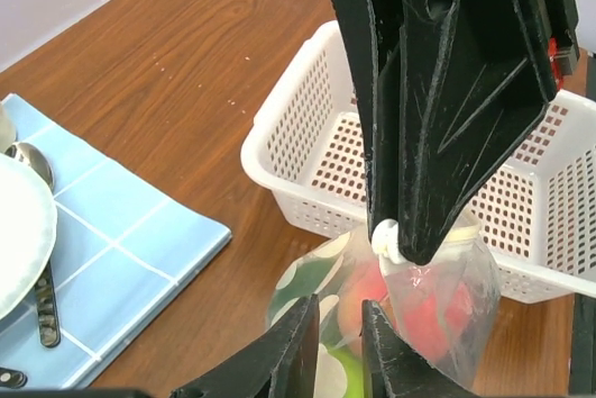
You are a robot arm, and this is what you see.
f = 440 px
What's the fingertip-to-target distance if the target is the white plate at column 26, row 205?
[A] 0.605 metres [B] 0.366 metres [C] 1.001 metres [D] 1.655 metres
B
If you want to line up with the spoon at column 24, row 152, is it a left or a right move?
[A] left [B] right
A
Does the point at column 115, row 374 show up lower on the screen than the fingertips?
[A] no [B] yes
B
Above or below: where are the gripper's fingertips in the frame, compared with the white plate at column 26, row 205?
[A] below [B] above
A
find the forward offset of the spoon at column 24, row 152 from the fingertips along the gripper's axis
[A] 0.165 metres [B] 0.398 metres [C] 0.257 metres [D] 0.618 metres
C
